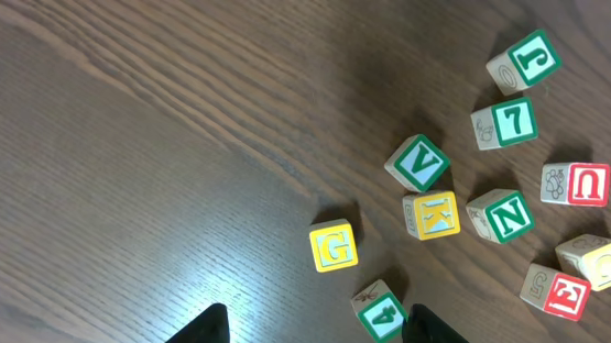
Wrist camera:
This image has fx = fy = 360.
Does the green-framed cube at (417,163) fit in 2 cm of space side to side?
no
The green-framed cube at (417,163) — depth? No need to be exact.
25 cm
Quick check: width of the yellow-topped cube at (331,240)? No need to be exact.
3 cm
Estimate how far from the lens the yellow-topped cube at (331,240) is. No need to be exact.
25 cm
Straight-line distance, the green-framed cube at (417,163) to the yellow-topped cube at (331,240)? No need to be exact.
8 cm
